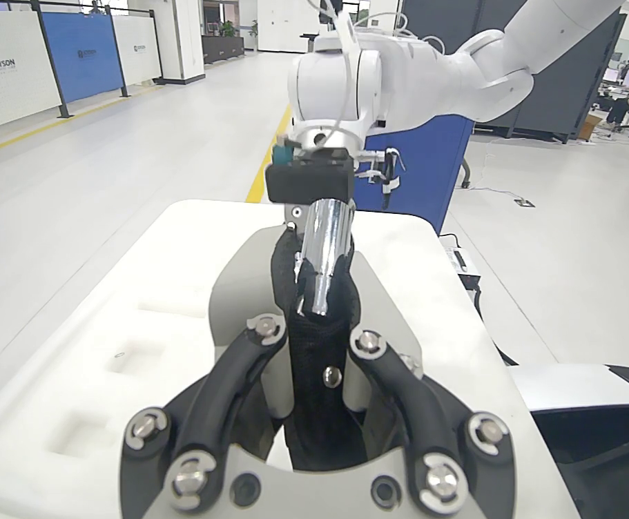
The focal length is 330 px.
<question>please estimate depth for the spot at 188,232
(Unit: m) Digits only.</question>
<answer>0.656</answer>
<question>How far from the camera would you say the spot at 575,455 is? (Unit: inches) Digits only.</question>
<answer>25.6</answer>
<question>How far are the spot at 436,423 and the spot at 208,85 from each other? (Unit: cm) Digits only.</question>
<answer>683.3</answer>
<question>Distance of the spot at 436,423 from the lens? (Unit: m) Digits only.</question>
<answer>0.070</answer>
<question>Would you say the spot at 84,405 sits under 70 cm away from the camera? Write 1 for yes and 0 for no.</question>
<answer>1</answer>
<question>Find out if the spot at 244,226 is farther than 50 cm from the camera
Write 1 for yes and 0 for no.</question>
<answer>1</answer>
